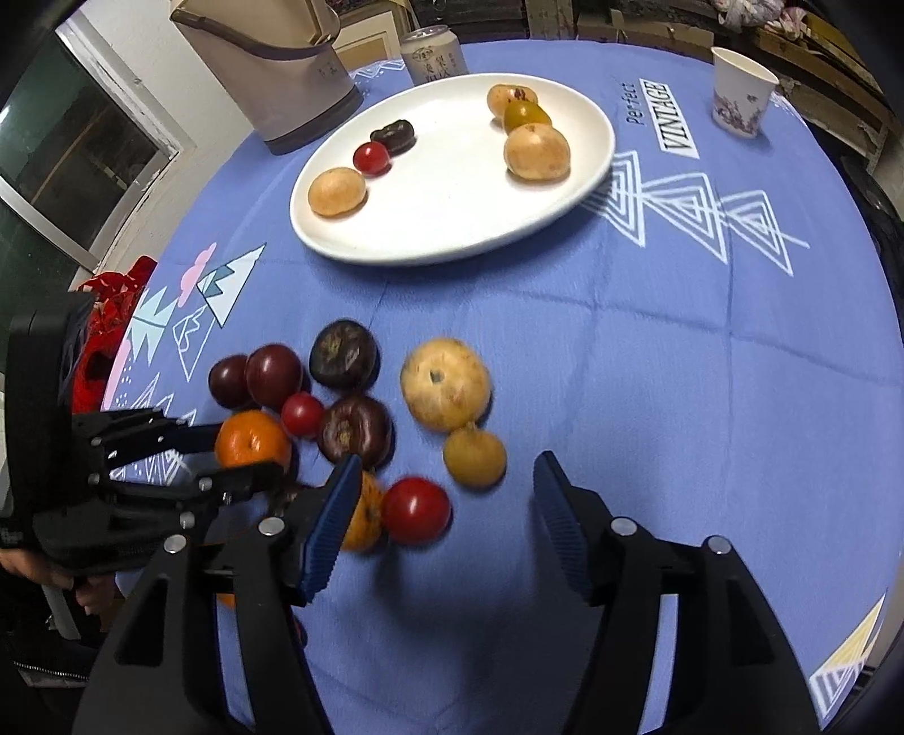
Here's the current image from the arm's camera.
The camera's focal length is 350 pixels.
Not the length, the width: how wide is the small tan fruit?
3.0 centimeters

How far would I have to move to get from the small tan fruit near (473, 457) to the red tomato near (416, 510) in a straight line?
It's about 3.4 centimeters.

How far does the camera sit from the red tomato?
14.0 centimeters.

